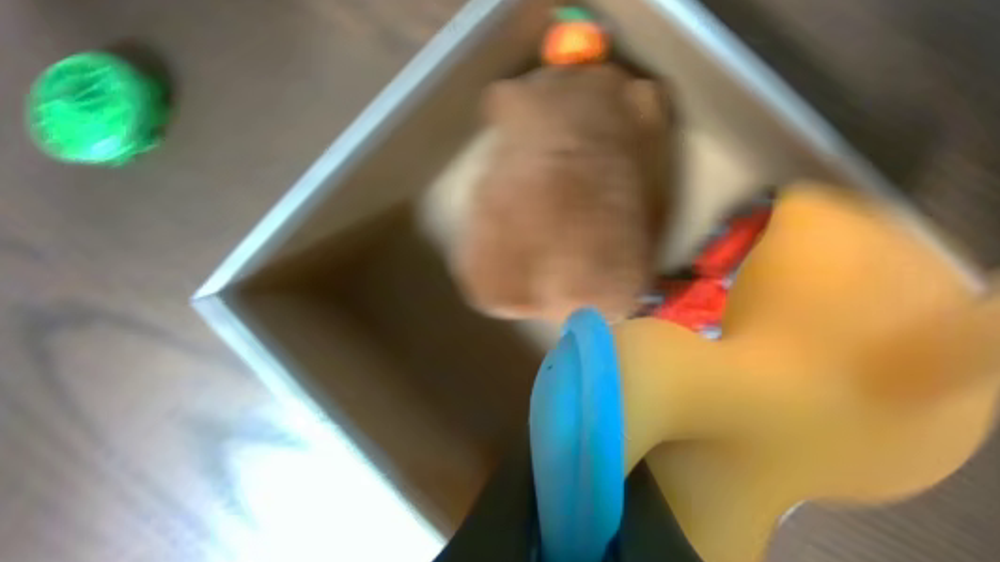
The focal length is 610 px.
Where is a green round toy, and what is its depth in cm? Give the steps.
Position in the image: (96, 104)
Opposite edges: (96, 53), (96, 164)
Apparent size = 164 - 53 = 111 px
True size: about 5.4 cm
Depth = focal length * true size / apparent size = 610 * 5.4 / 111 = 29.7 cm
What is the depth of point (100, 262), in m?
0.315
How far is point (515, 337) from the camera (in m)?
0.300
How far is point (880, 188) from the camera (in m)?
0.212
